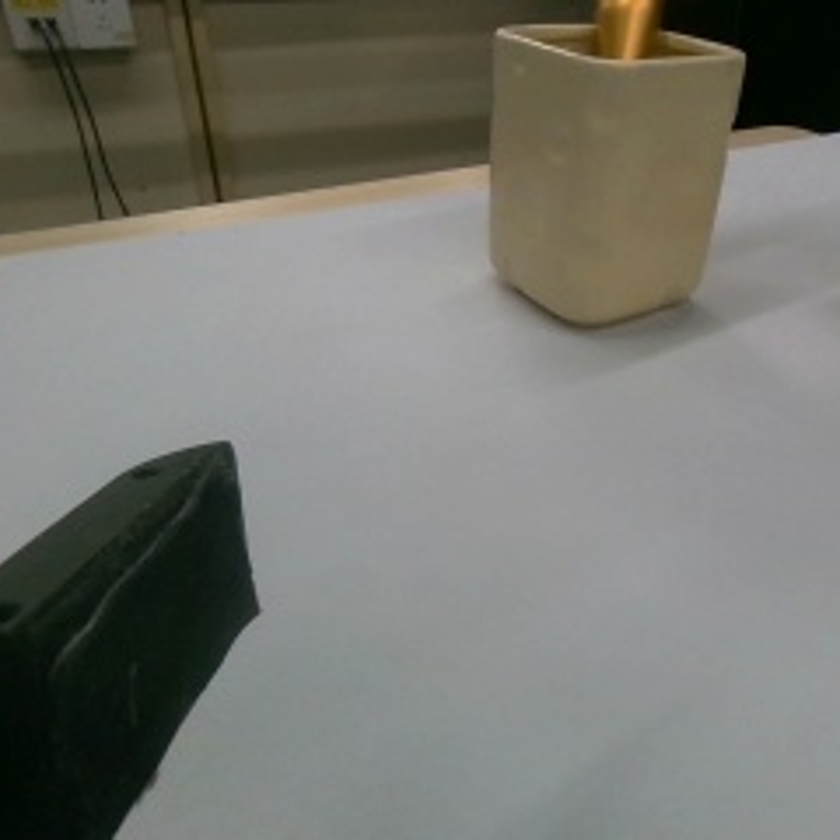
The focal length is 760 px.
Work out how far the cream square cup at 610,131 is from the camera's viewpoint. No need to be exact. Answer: 28cm.
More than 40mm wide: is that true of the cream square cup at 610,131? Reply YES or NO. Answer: YES.
